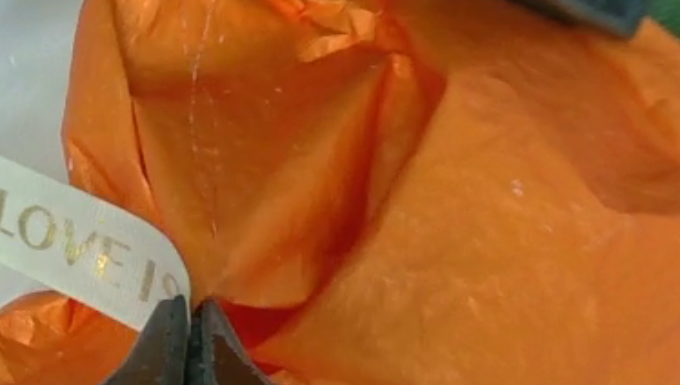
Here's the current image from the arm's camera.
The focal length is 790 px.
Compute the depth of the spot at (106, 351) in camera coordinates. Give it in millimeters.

177

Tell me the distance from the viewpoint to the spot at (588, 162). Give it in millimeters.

180

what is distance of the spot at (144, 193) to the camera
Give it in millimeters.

164

